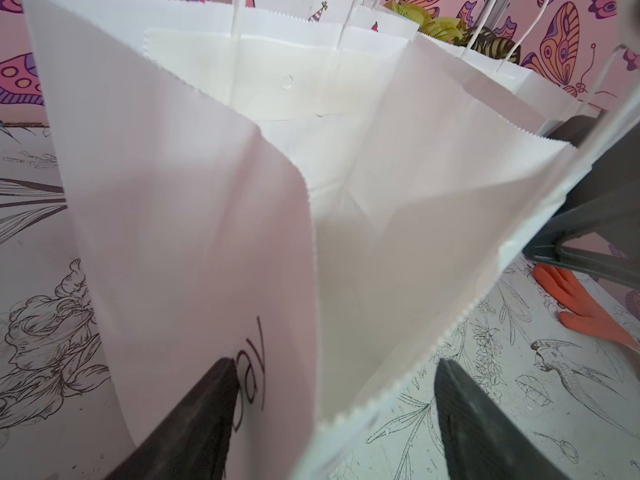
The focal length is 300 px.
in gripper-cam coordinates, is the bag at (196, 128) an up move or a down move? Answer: up
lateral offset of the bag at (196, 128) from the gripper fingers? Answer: 0.039 meters to the left
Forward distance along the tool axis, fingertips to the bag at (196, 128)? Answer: approx. 0.021 meters
